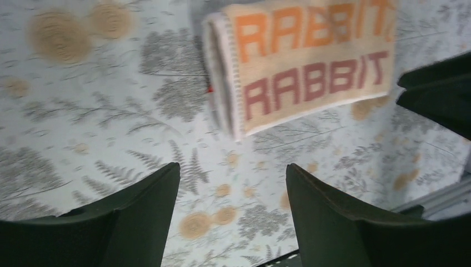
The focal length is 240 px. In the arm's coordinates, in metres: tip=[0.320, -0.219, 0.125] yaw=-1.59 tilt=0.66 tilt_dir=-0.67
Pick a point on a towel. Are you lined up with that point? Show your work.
Towel: at (300, 54)
Spot straight below the gripper: (186, 118)
Offset right in the image ~ 0.124 m
Offset up in the image ~ 0.062 m
Image right, in the arm's axes = (cos(yaw), sin(yaw)) = (cos(-1.59), sin(-1.59)) = (-0.019, -1.000)
Image up, in the arm's axes = (-sin(yaw), cos(yaw)) = (1.000, -0.019)
Move = offset right * image right + offset up * image up = 0.124 * (-0.019, -1.000) + 0.062 * (1.000, -0.019) = (0.060, -0.125) m
Goal = tip + move = (0.320, -0.219) + (0.060, -0.125) = (0.380, -0.344) m
Distance to move = sqrt(0.060**2 + (-0.125)**2) = 0.139 m
Lined up (within 0.02 m)? 0.139 >= 0.02, so no
